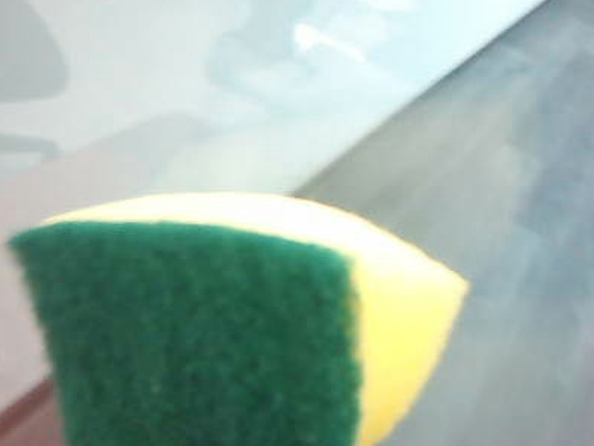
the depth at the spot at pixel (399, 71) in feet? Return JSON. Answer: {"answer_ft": 6.9}
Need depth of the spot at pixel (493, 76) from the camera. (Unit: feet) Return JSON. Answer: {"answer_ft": 9.6}
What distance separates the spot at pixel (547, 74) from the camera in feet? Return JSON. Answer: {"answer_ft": 10.2}
